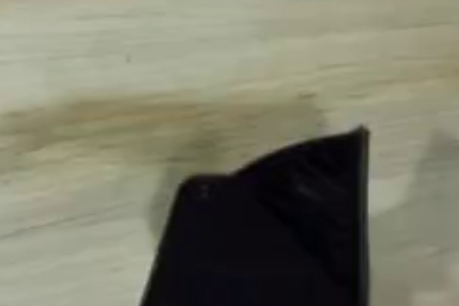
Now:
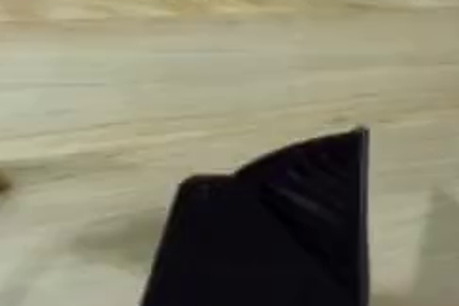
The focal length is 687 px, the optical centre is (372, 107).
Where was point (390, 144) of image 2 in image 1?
[363, 124]
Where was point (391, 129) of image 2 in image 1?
[365, 105]
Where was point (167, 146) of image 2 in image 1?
[97, 136]
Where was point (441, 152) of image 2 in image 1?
[421, 131]
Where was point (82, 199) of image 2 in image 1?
out of view
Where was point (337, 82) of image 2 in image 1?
[300, 51]
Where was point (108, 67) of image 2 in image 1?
[18, 40]
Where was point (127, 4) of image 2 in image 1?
out of view
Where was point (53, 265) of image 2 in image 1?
out of view
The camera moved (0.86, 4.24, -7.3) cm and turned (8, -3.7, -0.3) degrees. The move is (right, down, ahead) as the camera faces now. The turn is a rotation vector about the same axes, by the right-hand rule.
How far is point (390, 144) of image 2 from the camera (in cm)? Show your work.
In image 1: (363, 124)
Lens distortion: small
With the camera's turn undone = (363, 124) rotated by (-8, 3.7, 0.3) degrees = (407, 221)
Shift in y = 221 − 144 = 77 px
Pixels from centre = 221 − 107 = 114 px
Depth = (focal length × move down − pixels from centre × move ahead) / shift = (687 × 4.24 − 114 × (-7.3)) / 77 = (2912.88 − (-832.2)) / 77 = 3745.08 / 77 = 48.6 cm
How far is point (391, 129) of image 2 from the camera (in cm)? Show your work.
In image 1: (365, 105)
Lens distortion: small
With the camera's turn undone = (365, 105) rotated by (-8, 3.7, 0.3) degrees = (409, 202)
Shift in y = 202 − 129 = 73 px
Pixels from centre = 202 − 107 = 95 px
Depth = (focal length × move down − pixels from centre × move ahead) / shift = (687 × 4.24 − 95 × (-7.3)) / 73 = (2912.88 − (-693.5)) / 73 = 3606.38 / 73 = 49.4 cm
